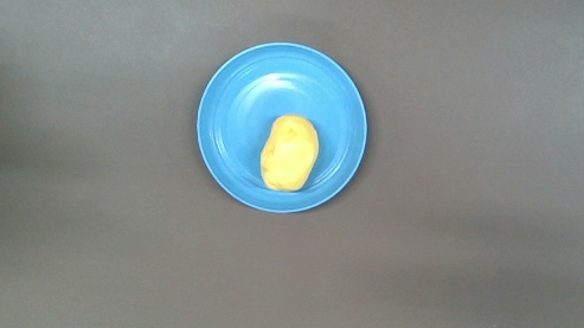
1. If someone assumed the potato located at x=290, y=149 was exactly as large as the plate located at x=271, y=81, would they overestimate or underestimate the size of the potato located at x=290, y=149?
overestimate
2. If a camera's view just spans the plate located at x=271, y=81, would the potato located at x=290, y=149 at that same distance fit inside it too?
yes
